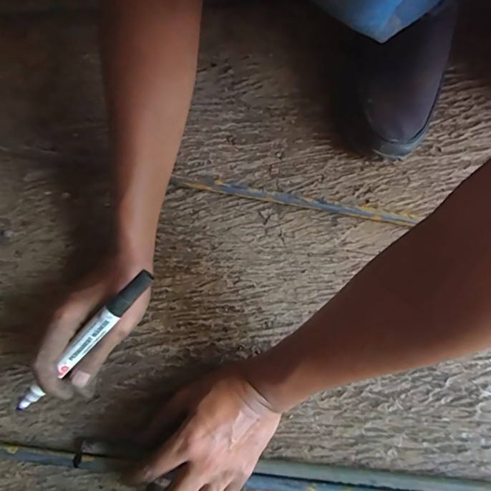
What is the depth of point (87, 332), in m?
0.327
